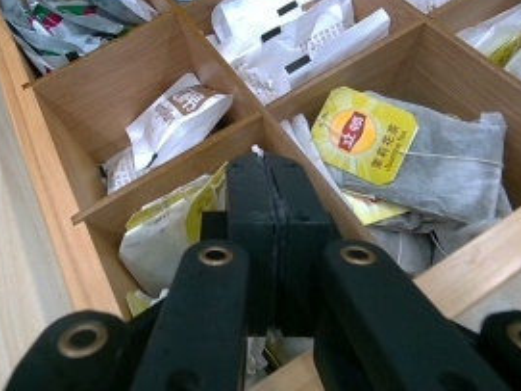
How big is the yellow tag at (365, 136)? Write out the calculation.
True size ≈ 3.0 cm
Opposite edges: (319, 115), (402, 153)
Size in the image = √((402 − 319)² + (153 − 115)²) = 91 px
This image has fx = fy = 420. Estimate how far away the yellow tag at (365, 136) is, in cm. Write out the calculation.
Distance from the camera = focal length × true size / size in the image = 420 × 3.0 / 91 = 13.8 cm
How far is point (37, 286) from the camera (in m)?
0.204
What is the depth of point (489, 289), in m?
0.101
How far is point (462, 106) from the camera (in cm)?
15.2
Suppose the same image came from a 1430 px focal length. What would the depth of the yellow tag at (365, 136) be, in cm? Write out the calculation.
Distance from the camera = focal length × true size / size in the image = 1430 × 3.0 / 91 = 47.1 cm
